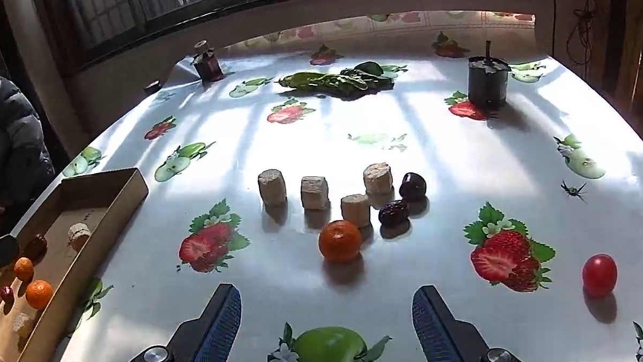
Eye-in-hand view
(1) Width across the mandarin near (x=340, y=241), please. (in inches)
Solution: About 1.3 in.
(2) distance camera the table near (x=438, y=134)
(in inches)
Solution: About 14.6 in.
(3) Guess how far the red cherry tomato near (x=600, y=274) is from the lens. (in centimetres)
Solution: About 16.7 cm.
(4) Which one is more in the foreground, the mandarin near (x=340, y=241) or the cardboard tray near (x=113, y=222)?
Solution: The mandarin.
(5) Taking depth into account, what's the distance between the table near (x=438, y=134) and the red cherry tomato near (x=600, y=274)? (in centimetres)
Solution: About 25.0 cm.
